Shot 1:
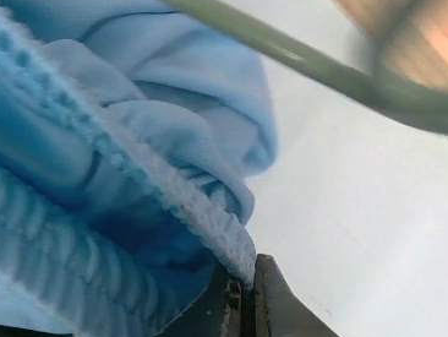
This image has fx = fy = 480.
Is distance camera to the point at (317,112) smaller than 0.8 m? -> Yes.
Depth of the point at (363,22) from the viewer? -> Roughly 0.376 m.
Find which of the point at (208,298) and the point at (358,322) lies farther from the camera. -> The point at (358,322).
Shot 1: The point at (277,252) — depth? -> Roughly 0.351 m.
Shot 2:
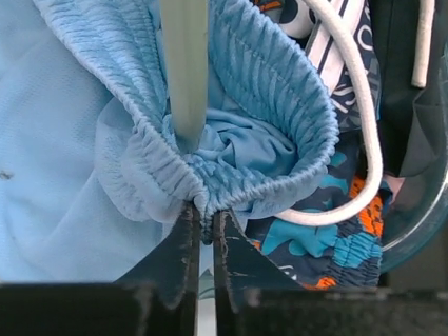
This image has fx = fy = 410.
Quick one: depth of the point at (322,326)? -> Roughly 0.033 m.
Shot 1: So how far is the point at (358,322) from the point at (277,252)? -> Roughly 0.091 m.
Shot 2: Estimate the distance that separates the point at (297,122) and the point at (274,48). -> Roughly 0.030 m.
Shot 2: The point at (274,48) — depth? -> Roughly 0.147 m.
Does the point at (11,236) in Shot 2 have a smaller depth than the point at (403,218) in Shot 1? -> Yes.
